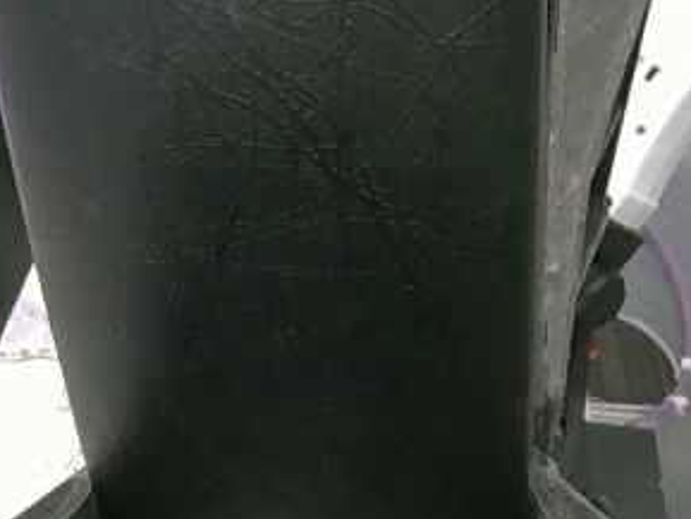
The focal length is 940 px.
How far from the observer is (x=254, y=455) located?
116 millimetres

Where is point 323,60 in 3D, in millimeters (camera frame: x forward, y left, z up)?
(101, 2, 20)

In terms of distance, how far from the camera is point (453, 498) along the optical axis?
0.119 m

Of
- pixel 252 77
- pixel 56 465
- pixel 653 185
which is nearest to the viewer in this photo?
pixel 252 77

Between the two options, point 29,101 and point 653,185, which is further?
point 653,185

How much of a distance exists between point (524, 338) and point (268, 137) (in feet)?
0.132

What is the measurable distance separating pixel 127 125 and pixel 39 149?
0.013 m

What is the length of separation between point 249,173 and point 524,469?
5.6 centimetres

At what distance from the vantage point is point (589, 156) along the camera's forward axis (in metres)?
0.147

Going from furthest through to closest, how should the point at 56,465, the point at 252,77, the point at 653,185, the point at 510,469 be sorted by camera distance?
1. the point at 56,465
2. the point at 653,185
3. the point at 510,469
4. the point at 252,77

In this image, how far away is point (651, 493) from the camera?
531 millimetres

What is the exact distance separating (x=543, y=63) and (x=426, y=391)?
0.040 meters

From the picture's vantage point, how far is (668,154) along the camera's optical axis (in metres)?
0.469

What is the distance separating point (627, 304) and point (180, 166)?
581mm

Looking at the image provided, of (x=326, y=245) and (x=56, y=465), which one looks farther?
(x=56, y=465)

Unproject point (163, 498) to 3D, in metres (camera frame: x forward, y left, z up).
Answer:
(0.122, 0.024, -0.032)

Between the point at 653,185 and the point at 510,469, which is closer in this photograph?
the point at 510,469

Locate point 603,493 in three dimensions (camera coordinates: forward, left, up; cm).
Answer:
(52.8, -14.9, -13.5)

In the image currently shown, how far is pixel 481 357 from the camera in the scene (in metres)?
0.113

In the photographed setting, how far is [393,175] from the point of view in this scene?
104 mm

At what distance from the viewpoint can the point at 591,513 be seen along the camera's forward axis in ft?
0.381

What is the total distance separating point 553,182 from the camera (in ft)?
0.481

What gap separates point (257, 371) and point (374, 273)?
0.061 feet
